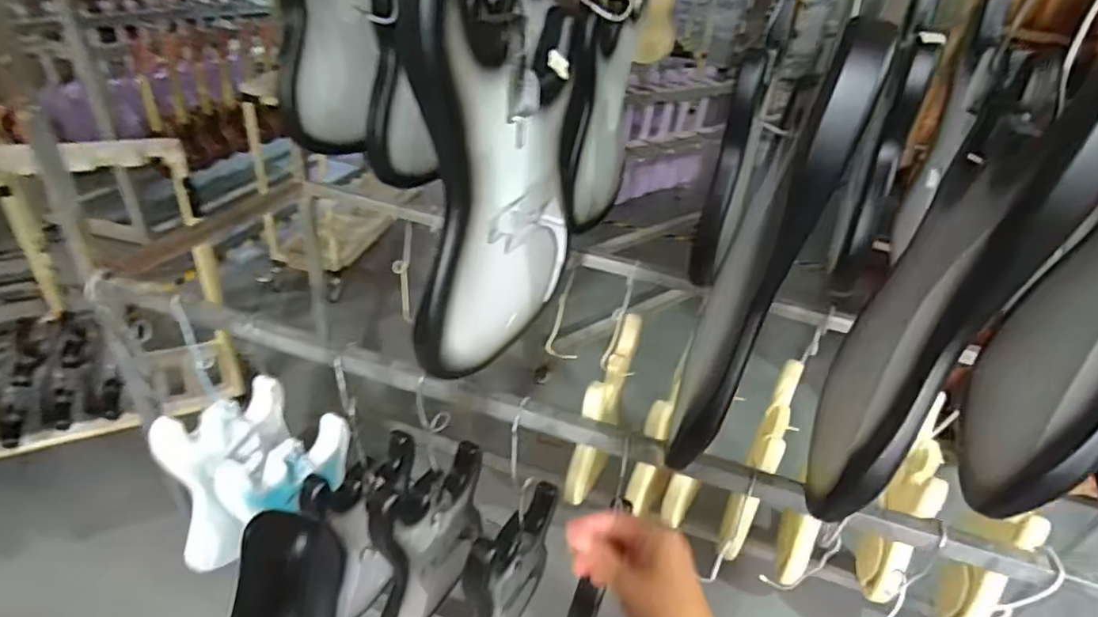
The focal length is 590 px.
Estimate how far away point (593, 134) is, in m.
1.09
